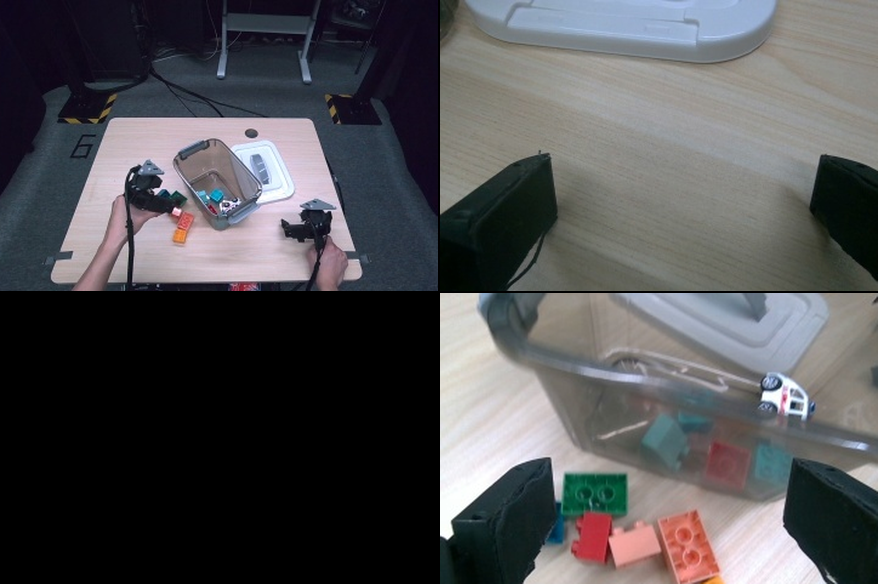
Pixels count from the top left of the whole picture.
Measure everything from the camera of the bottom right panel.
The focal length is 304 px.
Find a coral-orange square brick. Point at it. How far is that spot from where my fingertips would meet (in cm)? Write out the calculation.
Where the fingertips would meet: at (670, 480), depth: about 11.4 cm
Coral-orange square brick: at (687, 545), depth: about 22.4 cm
Ahead = object depth - fingertip depth = 22.4 - 11.4 = 11.0 cm
Right of the fingertips: about 2.2 cm
Down from the fingertips: about 5.6 cm
Distance = sqrt(ahead^2 + right^2 + down^2) = sqrt(11.0^2 + 2.2^2 + 5.6^2) = 12.5 cm
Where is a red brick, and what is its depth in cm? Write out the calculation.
Position in the image: (591, 537)
Edges: (588, 560), (595, 513)
Size in the image = sqrt((595 - 588)^2 + (560 - 513)^2) = 48 px
Physical size: about 3.1 cm
Depth = focal length * physical size / size in the image = 304 * 3.1 / 48 = 19.6 cm
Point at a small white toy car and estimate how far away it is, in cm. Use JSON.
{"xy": [786, 395], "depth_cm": 24.7}
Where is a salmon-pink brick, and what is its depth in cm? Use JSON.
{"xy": [635, 544], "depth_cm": 20.4}
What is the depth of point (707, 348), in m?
0.32
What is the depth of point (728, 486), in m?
0.24
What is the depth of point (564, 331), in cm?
22.4
